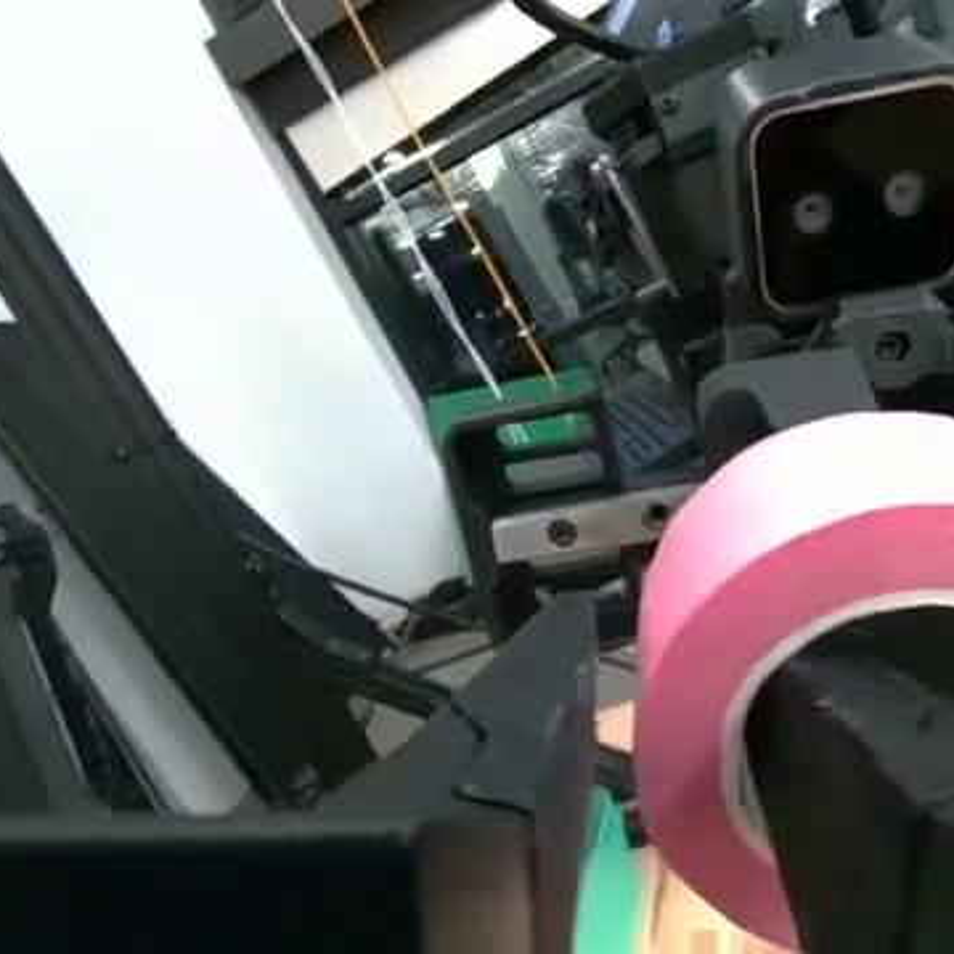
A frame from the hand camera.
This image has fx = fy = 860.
the pink tape roll side-to-side offset ... right: 0.6 in
depth to the pink tape roll ... 3.2 in
